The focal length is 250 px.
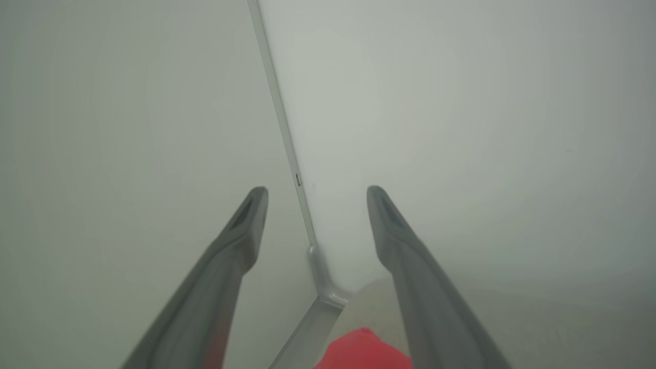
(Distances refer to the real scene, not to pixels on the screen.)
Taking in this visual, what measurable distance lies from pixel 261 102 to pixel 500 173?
0.512m

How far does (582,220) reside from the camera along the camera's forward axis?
40.9 centimetres

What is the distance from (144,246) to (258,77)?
404mm

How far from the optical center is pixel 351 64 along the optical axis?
514 millimetres

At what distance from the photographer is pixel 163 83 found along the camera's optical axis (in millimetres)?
410

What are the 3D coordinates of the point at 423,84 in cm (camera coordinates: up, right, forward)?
(16.8, 17.5, 46.4)

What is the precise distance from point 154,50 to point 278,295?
57.4cm

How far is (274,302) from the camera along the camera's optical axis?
24.25 inches

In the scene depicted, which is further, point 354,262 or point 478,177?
point 354,262

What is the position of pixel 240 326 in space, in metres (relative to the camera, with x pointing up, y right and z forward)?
(-0.326, -0.189, 0.534)

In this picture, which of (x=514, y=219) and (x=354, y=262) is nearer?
(x=514, y=219)

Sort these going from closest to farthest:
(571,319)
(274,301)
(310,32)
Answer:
(571,319), (310,32), (274,301)

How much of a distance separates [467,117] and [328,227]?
0.447 m

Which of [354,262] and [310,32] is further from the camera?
[354,262]

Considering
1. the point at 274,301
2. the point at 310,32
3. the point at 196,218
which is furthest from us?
the point at 274,301

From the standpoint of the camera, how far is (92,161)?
33.4 cm

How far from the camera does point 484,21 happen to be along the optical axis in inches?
15.22

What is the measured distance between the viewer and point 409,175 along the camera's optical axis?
54.1 centimetres

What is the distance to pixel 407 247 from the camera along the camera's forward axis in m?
0.072

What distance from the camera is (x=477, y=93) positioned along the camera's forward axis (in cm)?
42.7

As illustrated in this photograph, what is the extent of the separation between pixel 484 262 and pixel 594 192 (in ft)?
0.753

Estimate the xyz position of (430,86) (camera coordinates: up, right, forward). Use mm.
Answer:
(162, 187, 460)

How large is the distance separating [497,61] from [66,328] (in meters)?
0.724
